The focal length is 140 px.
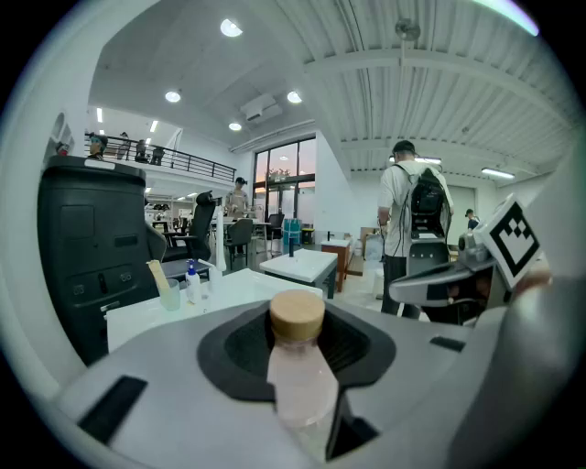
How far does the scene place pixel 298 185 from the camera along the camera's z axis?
542.9 centimetres

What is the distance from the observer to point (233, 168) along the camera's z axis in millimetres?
6210

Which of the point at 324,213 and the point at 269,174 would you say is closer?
the point at 324,213

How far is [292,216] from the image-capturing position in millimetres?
5588

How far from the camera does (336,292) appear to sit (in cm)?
197.1

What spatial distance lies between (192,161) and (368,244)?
7107 millimetres

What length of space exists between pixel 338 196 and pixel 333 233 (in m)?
1.275

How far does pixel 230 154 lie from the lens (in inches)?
231.45

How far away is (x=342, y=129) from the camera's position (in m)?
2.118

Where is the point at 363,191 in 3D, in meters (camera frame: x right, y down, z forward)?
(2.330, -1.378, 4.185)

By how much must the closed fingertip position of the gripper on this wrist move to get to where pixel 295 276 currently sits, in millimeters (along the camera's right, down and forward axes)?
(6, 200, 680)

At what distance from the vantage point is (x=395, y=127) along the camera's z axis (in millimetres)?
1643

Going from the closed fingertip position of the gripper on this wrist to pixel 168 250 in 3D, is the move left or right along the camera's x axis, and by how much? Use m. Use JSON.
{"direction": "left", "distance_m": 1.255}

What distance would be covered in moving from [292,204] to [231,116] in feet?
14.406

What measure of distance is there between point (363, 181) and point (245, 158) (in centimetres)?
545.2

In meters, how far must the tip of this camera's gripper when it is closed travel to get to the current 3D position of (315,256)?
1.133

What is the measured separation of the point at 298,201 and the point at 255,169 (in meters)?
2.772

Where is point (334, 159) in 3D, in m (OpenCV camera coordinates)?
(1.475, -2.602, 4.419)

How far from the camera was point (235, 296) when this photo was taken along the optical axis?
1.709 ft

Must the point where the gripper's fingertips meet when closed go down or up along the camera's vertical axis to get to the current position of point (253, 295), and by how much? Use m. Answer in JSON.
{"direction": "down", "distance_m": 0.216}

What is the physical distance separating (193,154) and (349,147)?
572.4 cm

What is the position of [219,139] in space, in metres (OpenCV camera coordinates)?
(-3.271, -4.170, 4.995)

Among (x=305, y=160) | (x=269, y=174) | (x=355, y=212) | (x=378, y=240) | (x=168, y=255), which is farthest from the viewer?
(x=269, y=174)

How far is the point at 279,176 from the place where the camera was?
18.715 ft

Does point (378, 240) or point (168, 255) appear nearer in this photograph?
point (168, 255)

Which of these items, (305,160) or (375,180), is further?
(305,160)

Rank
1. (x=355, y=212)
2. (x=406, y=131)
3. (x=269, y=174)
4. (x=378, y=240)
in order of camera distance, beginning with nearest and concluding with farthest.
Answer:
(x=406, y=131) → (x=378, y=240) → (x=355, y=212) → (x=269, y=174)
